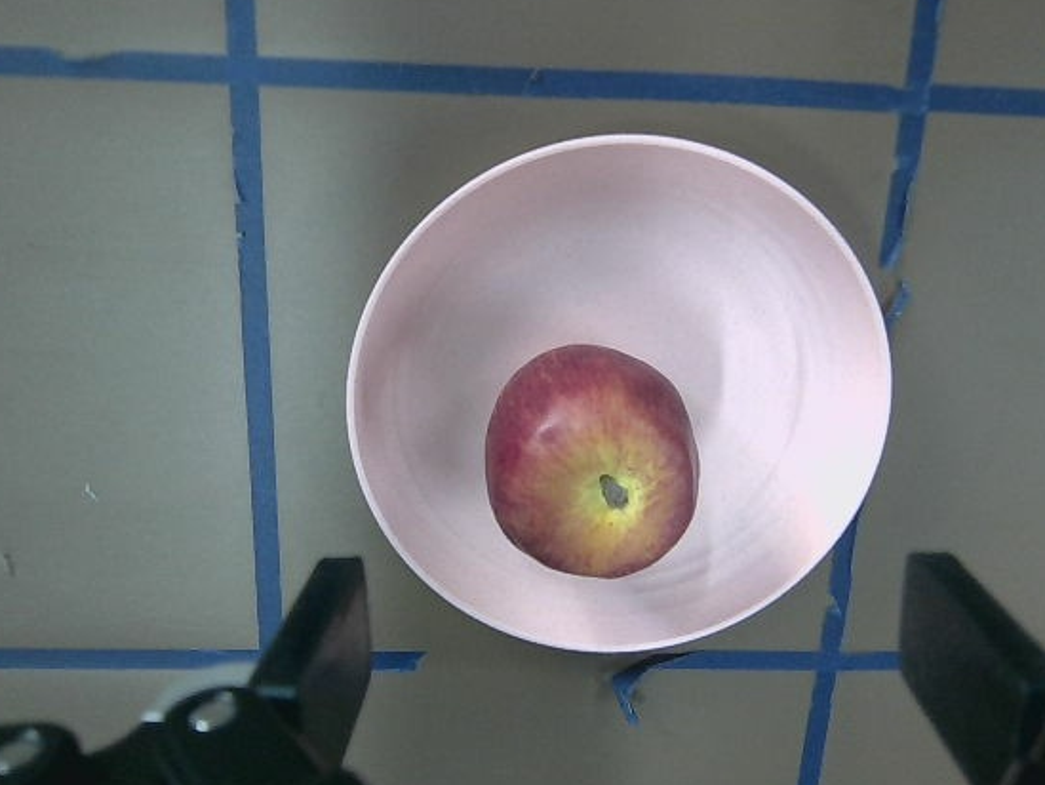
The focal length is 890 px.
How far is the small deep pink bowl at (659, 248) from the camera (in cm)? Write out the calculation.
Real size ≈ 19.4 cm
Edge pixels: (347, 394), (889, 394)
Size in the image = 889 - 347 = 542 px
Depth = focal length × real size / size in the image = 890 × 19.4 / 542 = 31.9 cm
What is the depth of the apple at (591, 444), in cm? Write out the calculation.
Real size ≈ 7.7 cm
Edge pixels: (591, 345), (591, 576)
Size in the image = 576 - 345 = 231 px
Depth = focal length × real size / size in the image = 890 × 7.7 / 231 = 29.7 cm
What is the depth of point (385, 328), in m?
0.31
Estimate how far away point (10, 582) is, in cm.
35.4
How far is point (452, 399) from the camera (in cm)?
33.5
